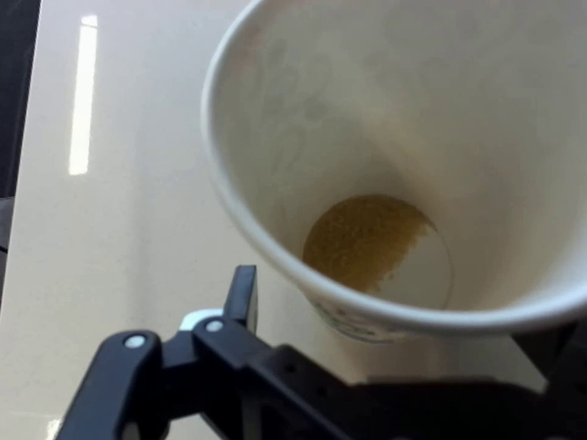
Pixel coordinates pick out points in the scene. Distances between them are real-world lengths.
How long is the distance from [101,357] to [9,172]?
1.370 meters

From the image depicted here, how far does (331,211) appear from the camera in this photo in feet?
0.621

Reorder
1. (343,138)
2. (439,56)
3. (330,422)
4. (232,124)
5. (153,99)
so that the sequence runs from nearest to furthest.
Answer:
(330,422)
(232,124)
(439,56)
(343,138)
(153,99)

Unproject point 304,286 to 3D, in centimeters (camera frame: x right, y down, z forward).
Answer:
(0.2, 1.1, 7.6)

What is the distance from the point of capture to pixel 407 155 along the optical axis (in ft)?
0.532

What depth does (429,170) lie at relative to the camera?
16.4 centimetres

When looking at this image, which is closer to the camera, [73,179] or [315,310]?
[315,310]

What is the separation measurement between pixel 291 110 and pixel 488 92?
0.178 ft

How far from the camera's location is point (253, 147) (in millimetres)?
113

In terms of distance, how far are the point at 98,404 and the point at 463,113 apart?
12.0cm

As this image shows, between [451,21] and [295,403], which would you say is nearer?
[295,403]

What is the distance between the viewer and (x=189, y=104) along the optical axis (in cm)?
23.0

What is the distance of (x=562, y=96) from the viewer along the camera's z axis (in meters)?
0.106

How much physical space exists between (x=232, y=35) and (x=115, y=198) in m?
0.141

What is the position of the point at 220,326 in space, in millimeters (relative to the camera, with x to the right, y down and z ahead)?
(-18, 26, 109)

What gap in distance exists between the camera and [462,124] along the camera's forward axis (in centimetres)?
13.7

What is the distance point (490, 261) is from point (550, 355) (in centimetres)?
3.9

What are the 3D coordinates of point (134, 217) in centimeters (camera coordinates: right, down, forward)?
(-7.3, -0.1, 20.7)

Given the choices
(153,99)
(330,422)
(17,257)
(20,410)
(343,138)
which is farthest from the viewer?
(153,99)

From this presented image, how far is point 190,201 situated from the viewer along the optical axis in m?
0.208

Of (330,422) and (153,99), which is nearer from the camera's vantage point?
(330,422)

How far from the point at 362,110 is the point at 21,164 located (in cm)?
17.7

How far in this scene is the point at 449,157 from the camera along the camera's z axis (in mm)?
152
